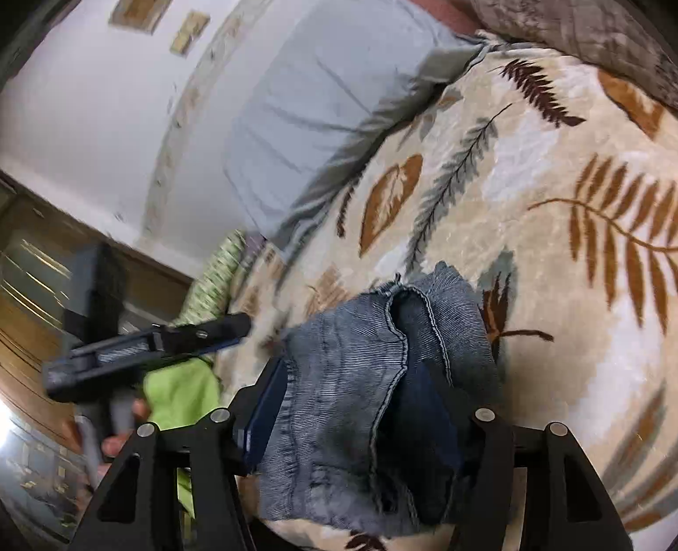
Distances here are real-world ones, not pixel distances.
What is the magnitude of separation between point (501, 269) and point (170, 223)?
1343 millimetres

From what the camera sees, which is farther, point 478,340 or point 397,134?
point 397,134

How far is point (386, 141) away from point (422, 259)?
300mm

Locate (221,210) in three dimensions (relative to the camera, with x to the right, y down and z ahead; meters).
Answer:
(-0.505, -0.285, 1.067)

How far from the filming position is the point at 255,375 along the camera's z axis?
0.482m

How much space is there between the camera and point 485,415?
0.070m

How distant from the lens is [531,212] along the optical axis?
6.78 inches

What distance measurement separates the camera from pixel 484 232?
0.210 meters

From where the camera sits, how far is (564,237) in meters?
0.139

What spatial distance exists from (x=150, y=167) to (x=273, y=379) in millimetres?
1226

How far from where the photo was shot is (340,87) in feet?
1.367

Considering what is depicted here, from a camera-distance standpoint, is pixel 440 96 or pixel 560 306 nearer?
pixel 560 306

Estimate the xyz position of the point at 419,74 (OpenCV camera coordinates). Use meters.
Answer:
(0.129, -0.337, 0.344)

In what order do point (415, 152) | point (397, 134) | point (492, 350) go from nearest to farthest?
point (492, 350), point (415, 152), point (397, 134)

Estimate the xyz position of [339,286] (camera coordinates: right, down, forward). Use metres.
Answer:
(0.001, 0.015, 0.384)

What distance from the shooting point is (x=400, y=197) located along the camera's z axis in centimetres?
35.2

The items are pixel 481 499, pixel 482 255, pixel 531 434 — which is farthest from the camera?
pixel 482 255

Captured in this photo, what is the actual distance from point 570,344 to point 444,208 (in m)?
0.198

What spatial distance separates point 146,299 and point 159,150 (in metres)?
0.672

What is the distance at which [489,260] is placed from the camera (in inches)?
7.66

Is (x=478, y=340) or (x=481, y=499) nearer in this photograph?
(x=481, y=499)

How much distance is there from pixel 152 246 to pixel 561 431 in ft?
5.045

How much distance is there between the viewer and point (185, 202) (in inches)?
40.46
